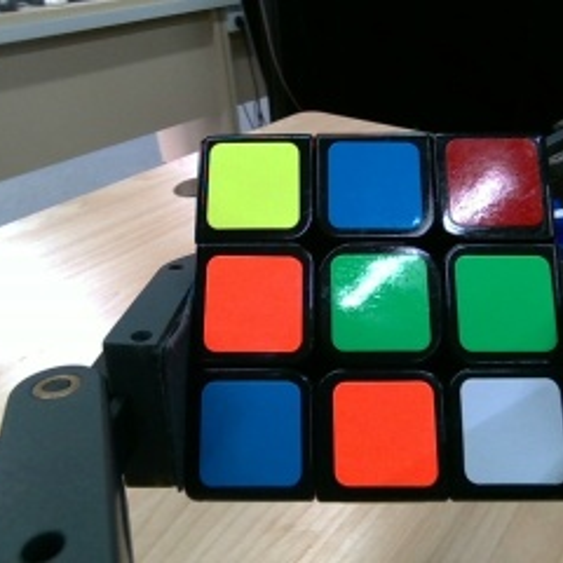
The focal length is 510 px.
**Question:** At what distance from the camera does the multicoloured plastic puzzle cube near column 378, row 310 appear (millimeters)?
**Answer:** 87 millimeters

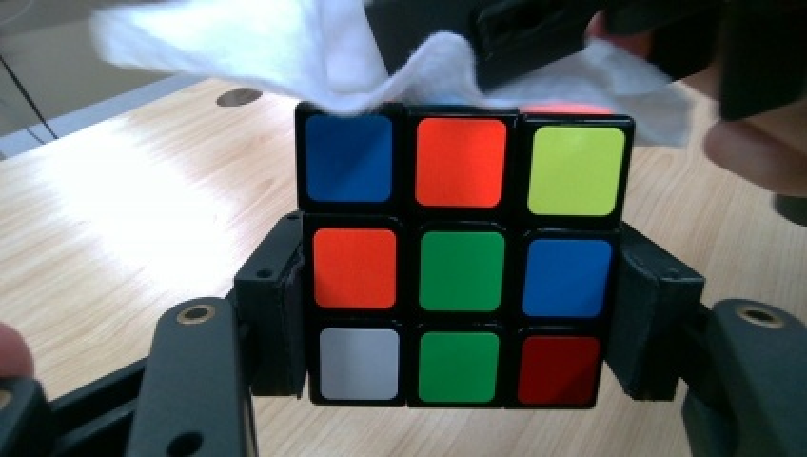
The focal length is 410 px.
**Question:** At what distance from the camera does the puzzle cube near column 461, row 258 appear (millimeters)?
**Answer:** 81 millimeters

